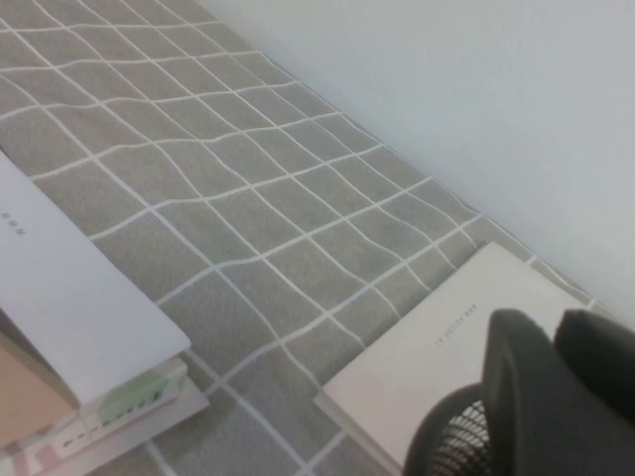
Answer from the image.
<question>Is the distance from the camera to the surface at (161, 412) greater than the distance to the surface at (588, 107)? Answer yes or no.</question>
<answer>No</answer>
<question>Out of the surface at (393, 462) and the surface at (272, 94), which is closer in?</question>
<answer>The surface at (393, 462)</answer>
<question>Is the surface at (328, 222) nearer the camera than the surface at (365, 404) is? Answer yes or no.</question>
<answer>No</answer>
<question>Compute the depth of the surface at (170, 215) in camera coordinates.</question>
<answer>Approx. 30.1 cm</answer>
<question>how far the surface at (588, 107) from the surface at (161, 412)</question>
<answer>Approx. 31.6 cm</answer>
